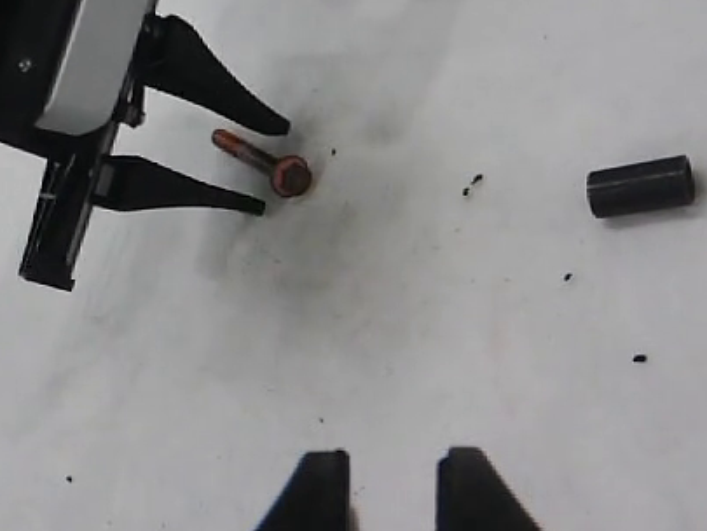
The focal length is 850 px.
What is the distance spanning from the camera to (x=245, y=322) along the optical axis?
40.5cm

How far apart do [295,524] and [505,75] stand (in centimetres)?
30.6

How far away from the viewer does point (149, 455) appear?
16.09 inches

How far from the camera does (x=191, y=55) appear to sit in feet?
1.121

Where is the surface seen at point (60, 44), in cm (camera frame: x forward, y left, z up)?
(26.5, 8.8, 6.6)

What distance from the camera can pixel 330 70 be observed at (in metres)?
0.429

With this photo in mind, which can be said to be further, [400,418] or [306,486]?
[400,418]

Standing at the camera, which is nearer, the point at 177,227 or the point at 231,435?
the point at 231,435

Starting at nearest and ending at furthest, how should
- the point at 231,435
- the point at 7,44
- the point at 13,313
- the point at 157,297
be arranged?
the point at 7,44
the point at 231,435
the point at 157,297
the point at 13,313

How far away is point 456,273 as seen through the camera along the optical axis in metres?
0.351

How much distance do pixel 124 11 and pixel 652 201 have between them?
188 millimetres

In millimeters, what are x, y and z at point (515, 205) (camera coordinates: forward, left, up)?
(347, -66, 24)

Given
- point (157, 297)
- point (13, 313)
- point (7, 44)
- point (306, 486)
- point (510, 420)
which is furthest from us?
point (13, 313)

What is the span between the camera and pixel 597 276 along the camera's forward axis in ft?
1.043

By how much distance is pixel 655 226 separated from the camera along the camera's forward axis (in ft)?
1.025

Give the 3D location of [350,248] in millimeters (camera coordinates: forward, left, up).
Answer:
(385, 2, 7)

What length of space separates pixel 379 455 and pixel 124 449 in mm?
143

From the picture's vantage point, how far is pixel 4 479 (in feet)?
1.501

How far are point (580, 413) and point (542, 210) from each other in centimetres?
8.3

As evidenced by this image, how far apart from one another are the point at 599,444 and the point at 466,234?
0.103 meters

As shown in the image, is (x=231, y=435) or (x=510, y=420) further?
(x=231, y=435)

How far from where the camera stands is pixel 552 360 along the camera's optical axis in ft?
1.038

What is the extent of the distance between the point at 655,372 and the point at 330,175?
0.588ft
